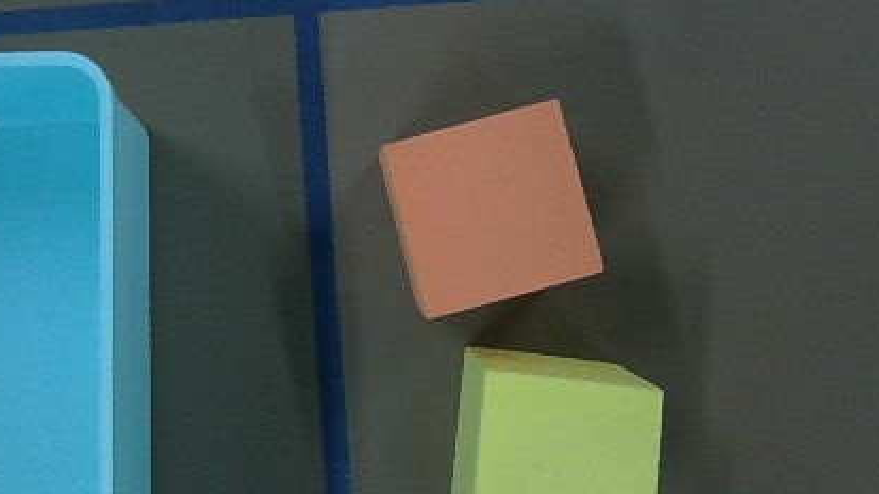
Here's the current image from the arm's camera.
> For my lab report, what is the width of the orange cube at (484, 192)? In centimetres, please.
6.5 cm
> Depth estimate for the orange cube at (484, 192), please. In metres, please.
0.339 m
